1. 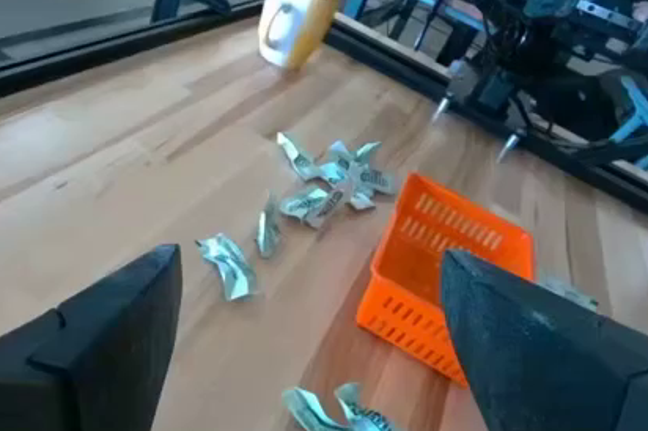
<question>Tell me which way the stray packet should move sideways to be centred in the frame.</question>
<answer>right</answer>
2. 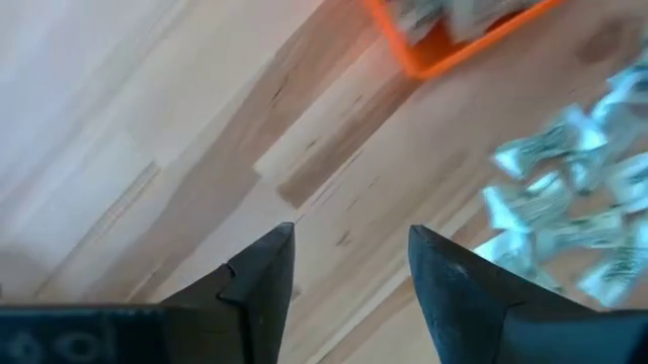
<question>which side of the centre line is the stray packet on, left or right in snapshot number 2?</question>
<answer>right</answer>
